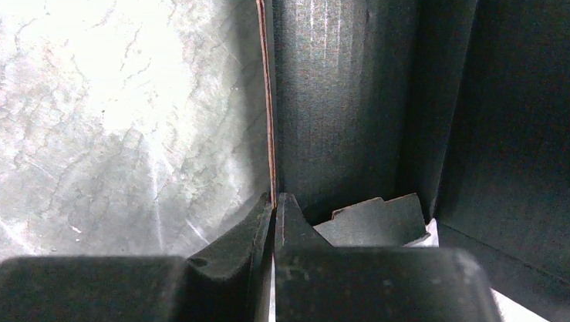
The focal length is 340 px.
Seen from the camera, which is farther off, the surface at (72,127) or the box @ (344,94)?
the box @ (344,94)
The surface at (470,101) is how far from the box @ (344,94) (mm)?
56 mm
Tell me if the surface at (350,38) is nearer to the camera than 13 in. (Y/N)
Y
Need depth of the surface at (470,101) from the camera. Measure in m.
0.146 m
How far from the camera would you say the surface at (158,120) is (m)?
0.122 m
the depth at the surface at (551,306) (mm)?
138 mm
